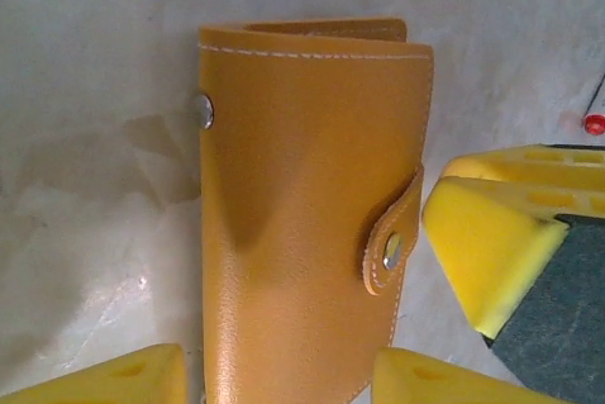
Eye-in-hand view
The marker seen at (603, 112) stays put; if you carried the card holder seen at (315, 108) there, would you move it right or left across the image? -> right
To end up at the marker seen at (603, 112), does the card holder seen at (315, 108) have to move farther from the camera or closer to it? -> farther
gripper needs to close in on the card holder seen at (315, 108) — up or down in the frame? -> up
